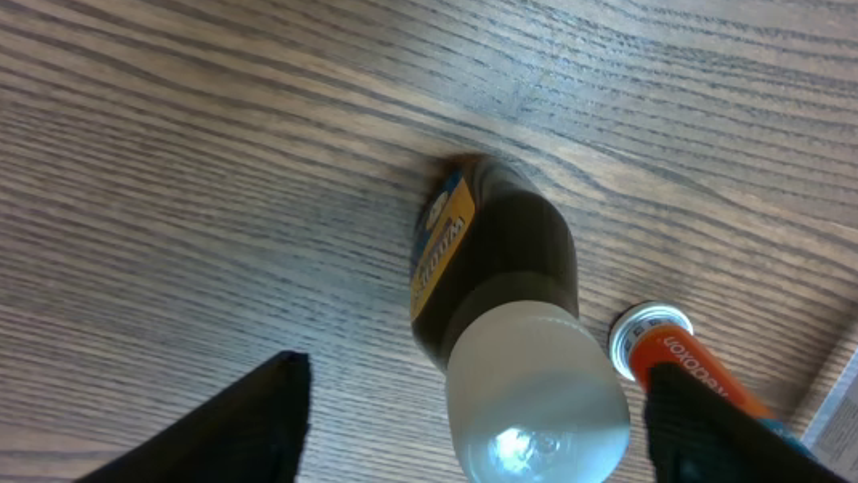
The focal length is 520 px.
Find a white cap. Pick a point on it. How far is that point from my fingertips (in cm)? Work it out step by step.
Where the fingertips would meet: pixel (471, 380), depth ≈ 9.5 cm
White cap: pixel (536, 403), depth ≈ 7.7 cm
Forward = object depth - fingertip depth = 7.7 - 9.5 = -1.8 cm
Right of the fingertips ≈ 1.0 cm
Down from the fingertips ≈ -0.3 cm
Distance = √(forward² + right² + down²) = √((-1.8)² + 1.0² + (-0.3)²) = 2.1 cm
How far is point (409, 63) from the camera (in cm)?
17.3
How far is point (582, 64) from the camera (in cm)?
18.0
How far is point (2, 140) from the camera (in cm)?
16.3
